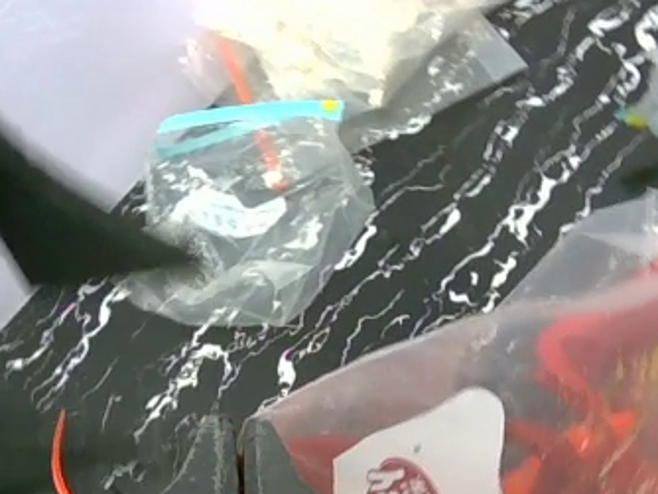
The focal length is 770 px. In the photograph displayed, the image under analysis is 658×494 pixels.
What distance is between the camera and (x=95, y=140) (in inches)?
33.48

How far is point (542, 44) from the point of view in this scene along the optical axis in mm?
762

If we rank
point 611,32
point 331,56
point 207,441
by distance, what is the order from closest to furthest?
point 207,441 < point 611,32 < point 331,56

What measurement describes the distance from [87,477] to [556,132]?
22.09 inches

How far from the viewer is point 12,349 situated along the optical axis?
0.766 metres

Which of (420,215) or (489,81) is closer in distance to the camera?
(420,215)

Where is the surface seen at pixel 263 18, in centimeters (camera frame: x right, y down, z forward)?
(-7.0, -23.2, 81.8)

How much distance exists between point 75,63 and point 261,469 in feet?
2.529

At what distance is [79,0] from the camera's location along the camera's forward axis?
78.1 cm

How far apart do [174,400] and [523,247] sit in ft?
1.045

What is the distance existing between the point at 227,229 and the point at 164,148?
106mm

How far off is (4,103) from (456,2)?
457 millimetres

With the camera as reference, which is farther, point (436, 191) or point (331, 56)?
point (331, 56)

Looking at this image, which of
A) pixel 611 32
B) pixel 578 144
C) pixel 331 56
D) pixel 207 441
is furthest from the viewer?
pixel 331 56

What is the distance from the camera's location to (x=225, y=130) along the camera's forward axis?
711 mm

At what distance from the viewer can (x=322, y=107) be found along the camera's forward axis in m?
0.665

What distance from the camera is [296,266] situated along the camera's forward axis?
0.691m

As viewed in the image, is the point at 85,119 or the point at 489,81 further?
the point at 85,119

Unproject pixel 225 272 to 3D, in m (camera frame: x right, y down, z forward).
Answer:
(-0.094, 0.024, 0.694)

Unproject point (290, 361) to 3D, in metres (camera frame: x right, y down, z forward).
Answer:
(-0.033, 0.096, 0.643)

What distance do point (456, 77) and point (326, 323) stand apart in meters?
0.281

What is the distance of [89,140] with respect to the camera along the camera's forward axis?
84.6 cm

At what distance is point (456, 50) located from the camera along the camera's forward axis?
0.793m
